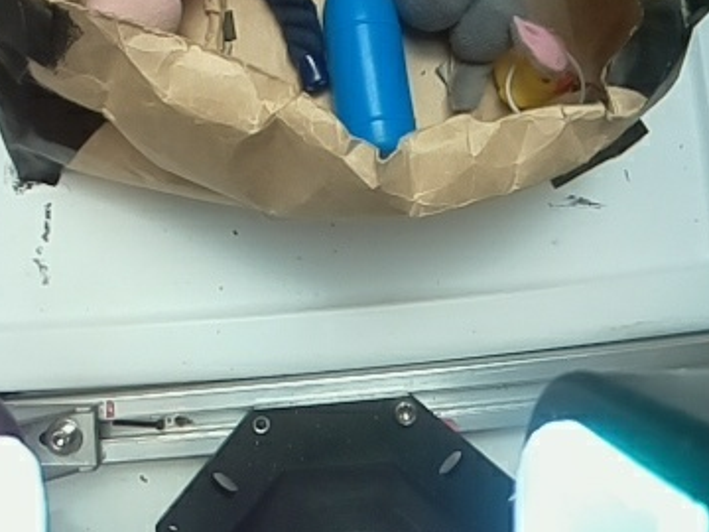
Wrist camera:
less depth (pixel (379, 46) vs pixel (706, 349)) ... pixel (379, 46)
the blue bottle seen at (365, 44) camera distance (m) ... 0.248
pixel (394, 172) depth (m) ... 0.185
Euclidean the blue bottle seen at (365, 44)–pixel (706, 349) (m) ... 0.199
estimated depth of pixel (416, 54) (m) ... 0.270
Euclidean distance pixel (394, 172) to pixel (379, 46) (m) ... 0.087
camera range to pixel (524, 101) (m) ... 0.261
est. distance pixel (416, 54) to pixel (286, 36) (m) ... 0.055
